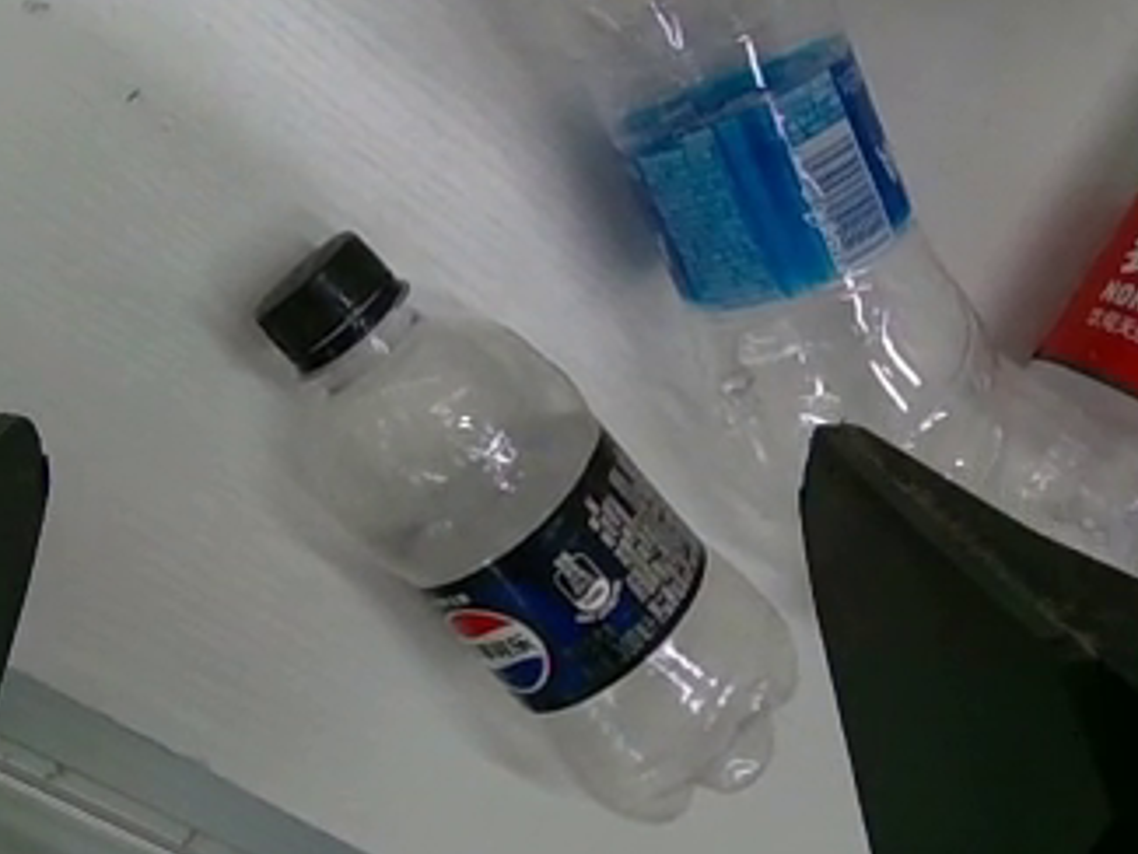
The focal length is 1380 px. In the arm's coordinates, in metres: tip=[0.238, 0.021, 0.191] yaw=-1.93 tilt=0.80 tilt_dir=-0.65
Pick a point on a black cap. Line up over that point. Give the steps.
Black cap: at (323, 309)
Going straight down, the gripper lands at: (229, 271)
Gap right in the picture ≈ 0.016 m
Gap up in the picture ≈ -0.005 m
Picture right, in the arm's axes = (cos(yaw), sin(yaw)) = (cos(-1.93), sin(-1.93)) = (-0.352, -0.936)
Picture up, in the arm's axes = (-sin(yaw), cos(yaw)) = (0.936, -0.352)
Move = gap right · picture right + gap up · picture up = 0.016 · (-0.352, -0.936) + (-0.005) · (0.936, -0.352) = (-0.010, -0.013) m
New position = tip + move = (0.238, 0.021) + (-0.010, -0.013) = (0.228, 0.008) m
Distance to move = √((-0.010)² + (-0.013)²) = 0.016 m
Lined up before the move (within 0.02 m)? 0.016 < 0.02, so yes
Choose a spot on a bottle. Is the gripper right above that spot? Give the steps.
Bottle: at (456, 449)
Going straight down, the gripper lands at: (229, 271)
Gap right in the picture ≈ 0.043 m
Gap up in the picture ≈ -0.036 m
Picture right, in the arm's axes = (cos(yaw), sin(yaw)) = (cos(-1.93), sin(-1.93)) = (-0.352, -0.936)
Picture up, in the arm's axes = (-sin(yaw), cos(yaw)) = (0.936, -0.352)
Move = gap right · picture right + gap up · picture up = 0.043 · (-0.352, -0.936) + (-0.036) · (0.936, -0.352) = (-0.049, -0.028) m
New position = tip + move = (0.238, 0.021) + (-0.049, -0.028) = (0.189, -0.007) m
Distance to move = √((-0.049)² + (-0.028)²) = 0.056 m
Lined up (within 0.02 m)? 0.056 ≥ 0.02, so no
